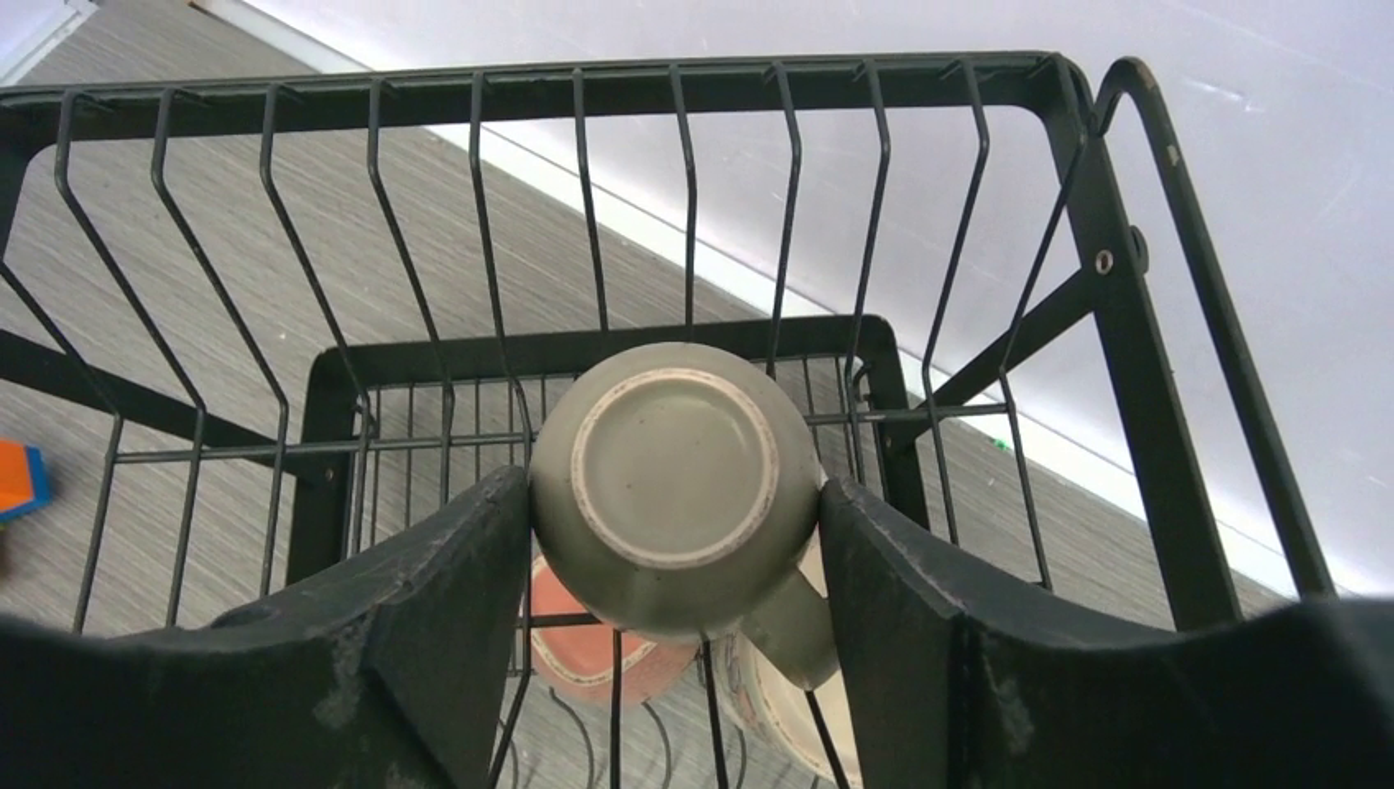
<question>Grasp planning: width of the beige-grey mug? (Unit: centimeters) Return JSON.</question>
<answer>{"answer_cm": 5.3}</answer>
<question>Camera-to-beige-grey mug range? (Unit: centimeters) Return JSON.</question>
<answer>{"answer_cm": 12.5}</answer>
